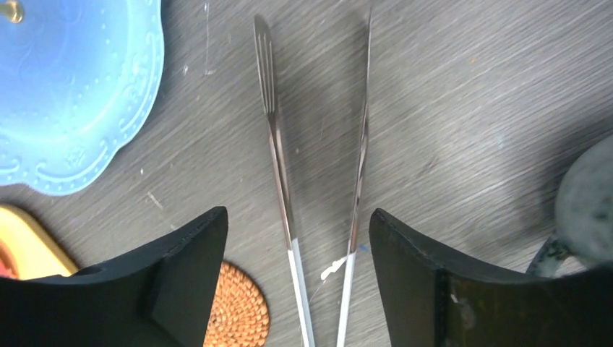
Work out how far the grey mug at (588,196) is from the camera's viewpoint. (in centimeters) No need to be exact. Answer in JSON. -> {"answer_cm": 15}
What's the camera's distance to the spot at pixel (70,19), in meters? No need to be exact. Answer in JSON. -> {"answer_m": 0.22}
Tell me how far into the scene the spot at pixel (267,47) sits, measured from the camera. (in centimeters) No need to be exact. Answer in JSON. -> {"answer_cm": 20}
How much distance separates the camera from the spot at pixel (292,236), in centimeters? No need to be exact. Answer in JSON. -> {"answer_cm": 24}
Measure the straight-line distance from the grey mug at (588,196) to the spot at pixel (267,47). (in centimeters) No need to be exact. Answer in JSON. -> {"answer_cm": 20}
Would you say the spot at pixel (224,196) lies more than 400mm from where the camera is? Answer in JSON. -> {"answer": false}
